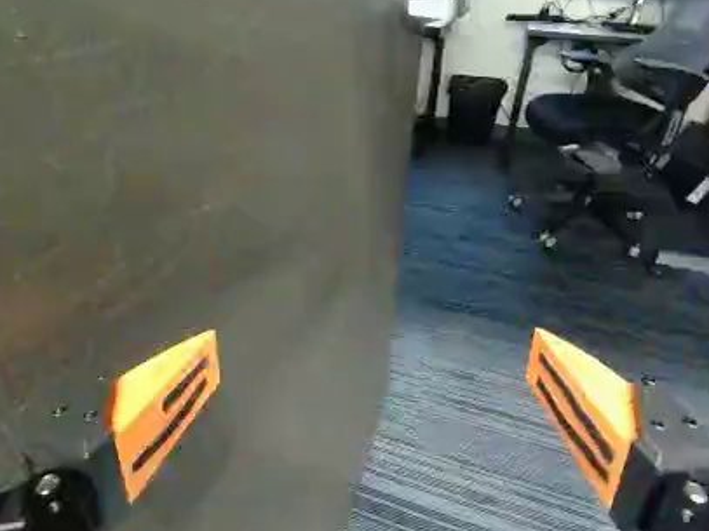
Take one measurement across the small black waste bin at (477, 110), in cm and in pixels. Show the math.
True span ≈ 30.7 cm
Edges: (450, 109), (497, 111)
Apparent span = sqrt((497 - 450)^2 + (111 - 109)^2) = 47 px
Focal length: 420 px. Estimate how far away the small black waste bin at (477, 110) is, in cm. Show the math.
Distance from the camera = focal length * true span / apparent span = 420 * 30.7 / 47 = 274.3 cm
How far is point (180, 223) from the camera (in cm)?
19.8
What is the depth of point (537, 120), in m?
1.77
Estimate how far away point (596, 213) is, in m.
2.04
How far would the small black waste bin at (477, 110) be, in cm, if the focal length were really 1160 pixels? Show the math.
Distance from the camera = focal length * true span / apparent span = 1160 * 30.7 / 47 = 757.7 cm
